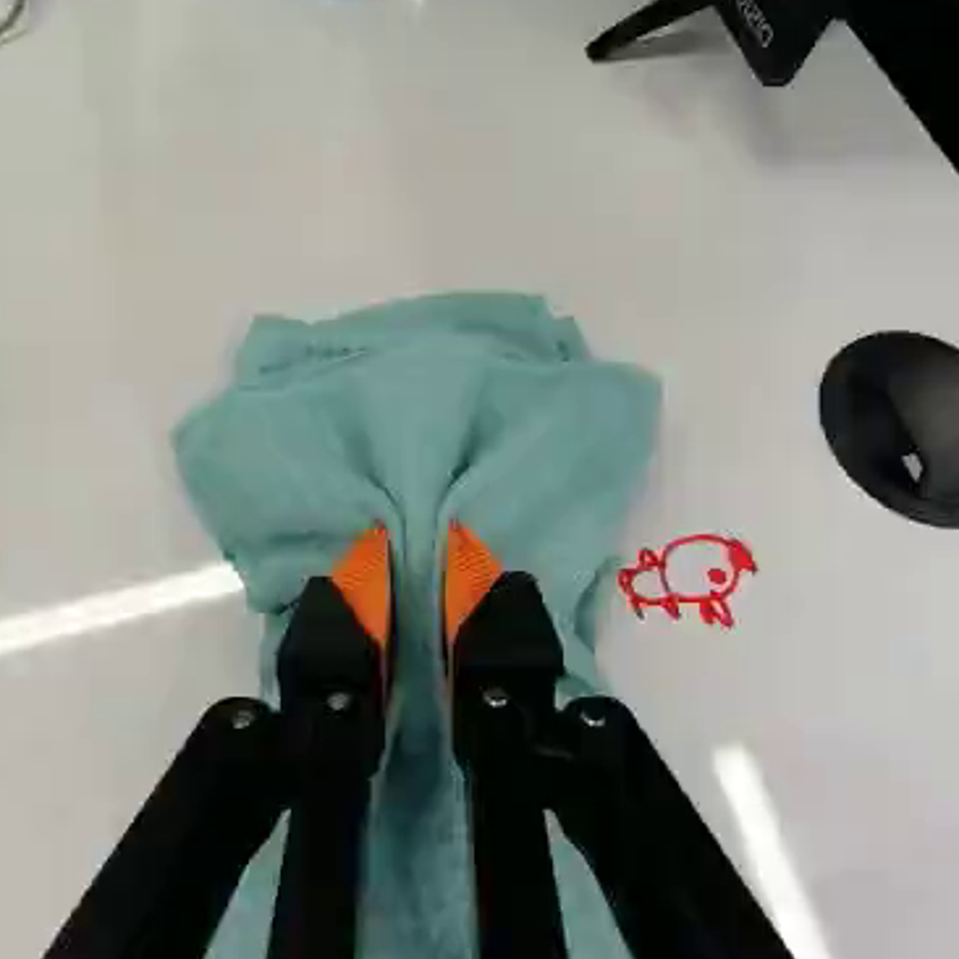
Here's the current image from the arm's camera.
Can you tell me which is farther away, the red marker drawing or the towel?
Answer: The red marker drawing
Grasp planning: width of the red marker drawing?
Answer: 4.4 centimetres
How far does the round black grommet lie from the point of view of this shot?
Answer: 26.3 centimetres
